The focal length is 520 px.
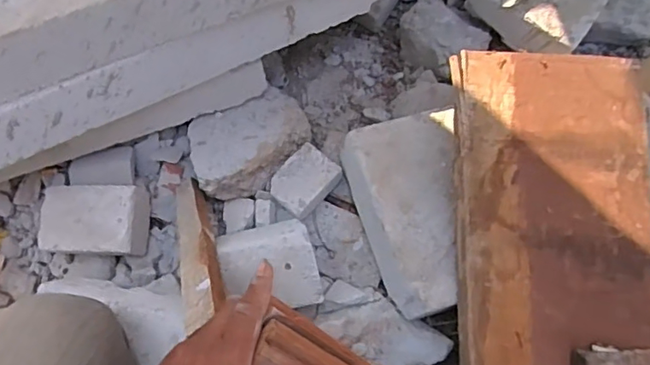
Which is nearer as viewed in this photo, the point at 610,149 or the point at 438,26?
the point at 610,149

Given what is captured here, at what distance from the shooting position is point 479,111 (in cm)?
52.7

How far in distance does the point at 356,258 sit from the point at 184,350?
0.291 metres

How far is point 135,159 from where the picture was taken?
0.657m

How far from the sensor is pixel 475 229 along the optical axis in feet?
1.692

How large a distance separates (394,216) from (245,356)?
0.250 metres

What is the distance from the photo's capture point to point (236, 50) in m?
0.557

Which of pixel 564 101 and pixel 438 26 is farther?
pixel 438 26

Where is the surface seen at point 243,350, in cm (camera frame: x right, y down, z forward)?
(-5.5, 11.2, 35.3)

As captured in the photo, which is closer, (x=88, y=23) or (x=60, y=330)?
(x=60, y=330)

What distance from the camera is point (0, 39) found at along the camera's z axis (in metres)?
0.415

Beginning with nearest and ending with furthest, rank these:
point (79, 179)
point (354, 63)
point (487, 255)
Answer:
1. point (487, 255)
2. point (79, 179)
3. point (354, 63)

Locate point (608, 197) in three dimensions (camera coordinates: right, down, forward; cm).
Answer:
(26.5, 1.2, 54.8)

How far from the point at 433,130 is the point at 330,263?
191mm

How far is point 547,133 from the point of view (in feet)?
1.780

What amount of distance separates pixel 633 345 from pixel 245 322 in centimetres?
37.4

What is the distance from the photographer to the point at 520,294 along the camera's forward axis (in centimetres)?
52.2

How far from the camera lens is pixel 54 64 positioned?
45.8cm

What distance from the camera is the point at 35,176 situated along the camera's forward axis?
64.4 centimetres

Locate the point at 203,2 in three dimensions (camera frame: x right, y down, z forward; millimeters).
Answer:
(-115, -170, 474)

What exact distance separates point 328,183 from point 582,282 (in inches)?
10.58

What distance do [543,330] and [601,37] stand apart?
0.436m

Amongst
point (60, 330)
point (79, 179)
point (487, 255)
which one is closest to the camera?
point (60, 330)
